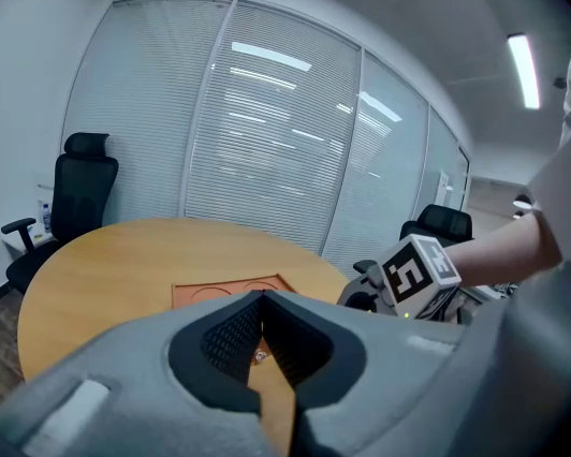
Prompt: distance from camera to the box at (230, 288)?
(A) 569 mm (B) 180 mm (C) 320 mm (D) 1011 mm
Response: (C)

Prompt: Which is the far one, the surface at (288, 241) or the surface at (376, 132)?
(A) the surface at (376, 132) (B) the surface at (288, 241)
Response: (A)

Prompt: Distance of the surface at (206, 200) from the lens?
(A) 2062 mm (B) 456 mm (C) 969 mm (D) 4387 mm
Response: (C)

